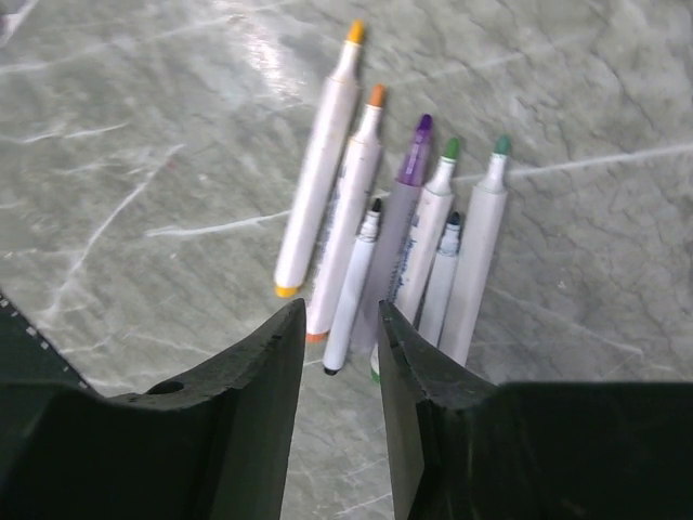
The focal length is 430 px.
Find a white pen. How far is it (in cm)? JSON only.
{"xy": [340, 91], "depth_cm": 15.5}
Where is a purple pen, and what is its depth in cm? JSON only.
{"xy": [401, 205], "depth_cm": 16.2}
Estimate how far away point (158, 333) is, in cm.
22.2
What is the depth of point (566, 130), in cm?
15.1
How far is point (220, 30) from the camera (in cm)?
15.9
